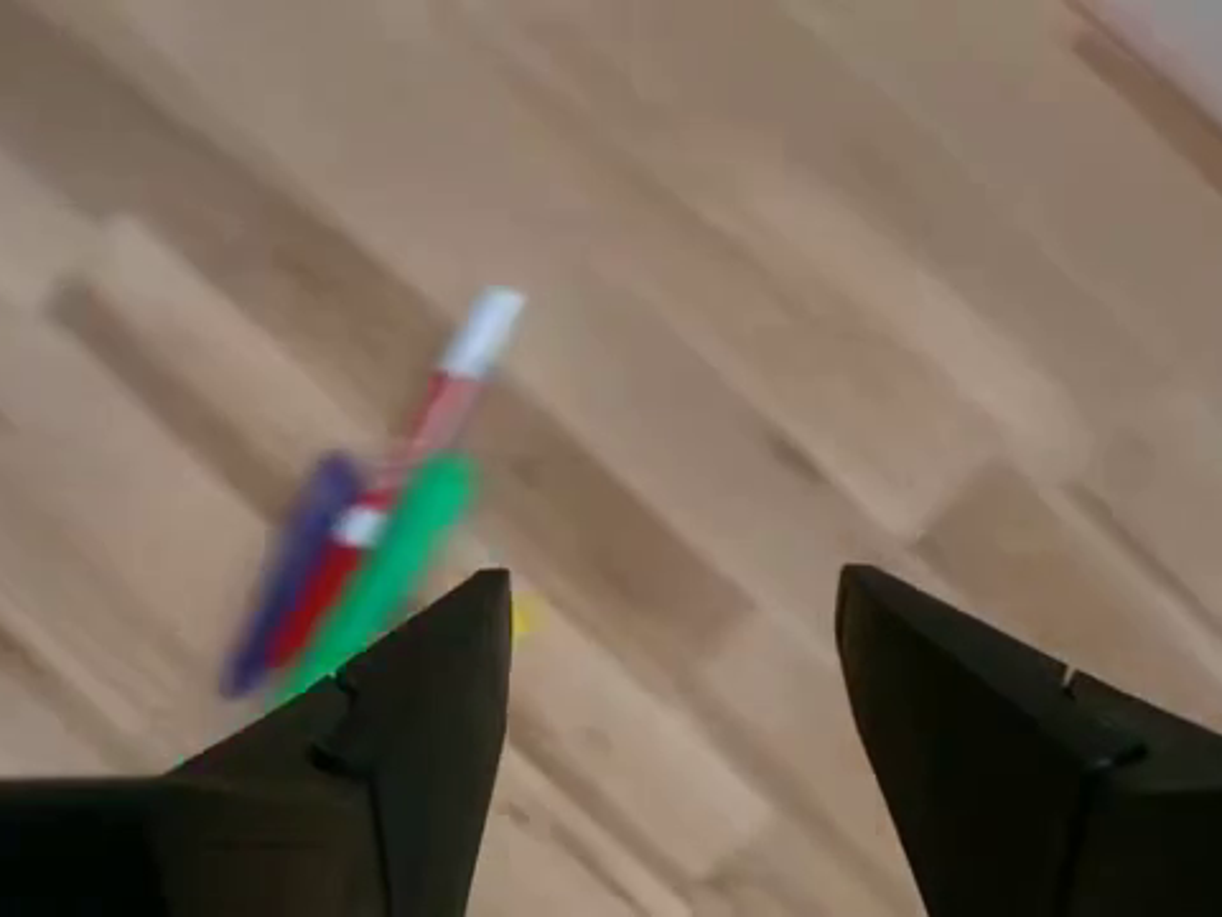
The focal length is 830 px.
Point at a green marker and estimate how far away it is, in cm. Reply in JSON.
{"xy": [434, 500], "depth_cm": 24.9}
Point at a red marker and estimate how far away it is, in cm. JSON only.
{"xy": [479, 342], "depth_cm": 25.0}
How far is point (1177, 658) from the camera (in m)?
0.246
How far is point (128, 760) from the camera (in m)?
0.272
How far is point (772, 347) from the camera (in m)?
0.246
